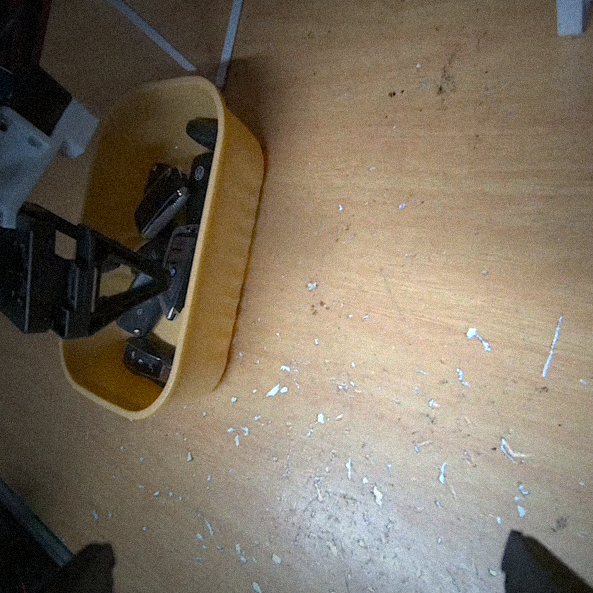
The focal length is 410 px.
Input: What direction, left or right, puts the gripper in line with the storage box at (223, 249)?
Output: Left
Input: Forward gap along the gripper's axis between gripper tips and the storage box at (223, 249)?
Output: Roughly 24 centimetres
